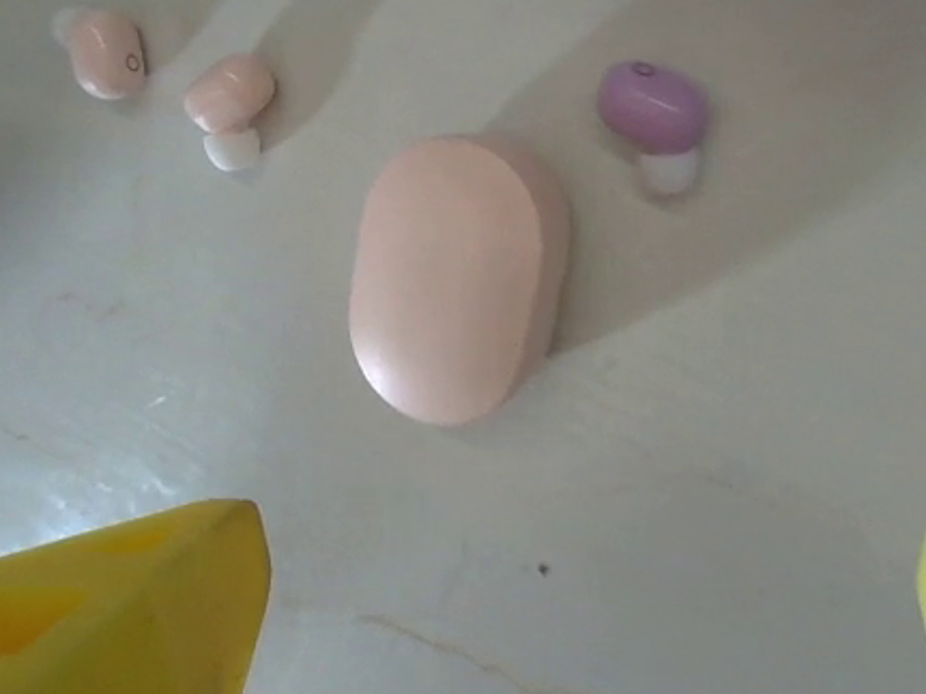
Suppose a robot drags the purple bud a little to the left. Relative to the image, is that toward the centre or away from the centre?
toward the centre
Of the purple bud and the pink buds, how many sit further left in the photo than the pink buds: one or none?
none
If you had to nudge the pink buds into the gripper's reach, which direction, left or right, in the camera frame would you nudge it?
right
